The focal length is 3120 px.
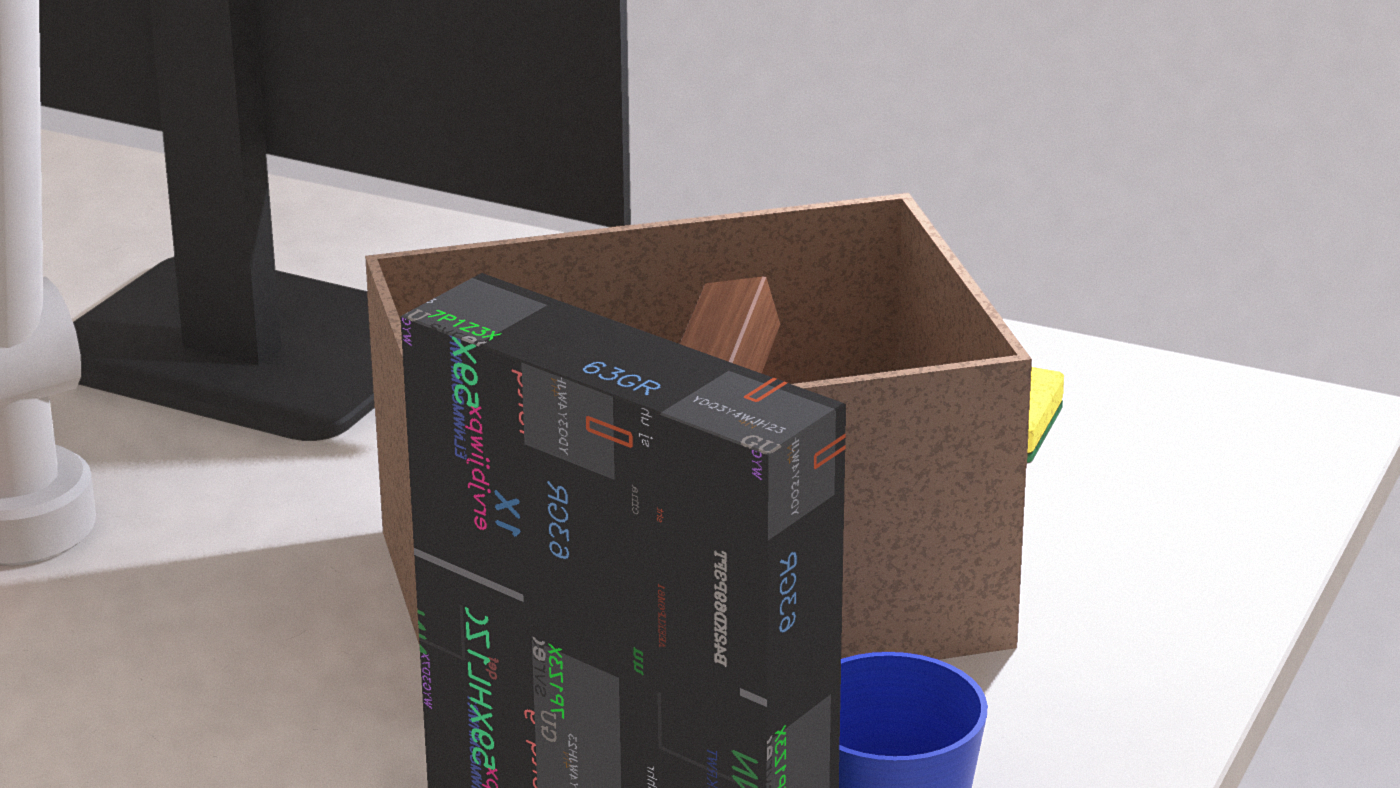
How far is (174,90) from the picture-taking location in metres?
1.812

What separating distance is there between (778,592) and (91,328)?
0.765 m

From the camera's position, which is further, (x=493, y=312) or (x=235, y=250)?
(x=235, y=250)

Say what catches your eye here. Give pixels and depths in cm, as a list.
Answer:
- monitor (335, 105): 179.7 cm

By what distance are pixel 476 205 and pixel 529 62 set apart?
238.5cm

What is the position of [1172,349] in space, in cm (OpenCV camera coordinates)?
(56.5, -5.3, 373.2)

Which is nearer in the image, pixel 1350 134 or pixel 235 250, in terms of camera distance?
pixel 235 250

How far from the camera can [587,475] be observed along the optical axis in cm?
131.8

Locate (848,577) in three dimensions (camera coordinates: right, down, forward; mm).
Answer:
(75, 92, 1573)

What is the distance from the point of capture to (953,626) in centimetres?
160.3

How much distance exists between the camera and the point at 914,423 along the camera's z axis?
153.9cm

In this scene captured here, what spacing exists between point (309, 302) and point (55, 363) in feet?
1.008

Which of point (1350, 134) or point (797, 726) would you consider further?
point (1350, 134)

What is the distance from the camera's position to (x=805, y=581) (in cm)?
129.9

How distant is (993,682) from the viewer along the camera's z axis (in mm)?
1593

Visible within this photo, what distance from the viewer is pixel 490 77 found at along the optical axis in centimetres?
173.8

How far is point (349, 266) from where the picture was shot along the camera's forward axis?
201.7 cm

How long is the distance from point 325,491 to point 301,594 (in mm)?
109
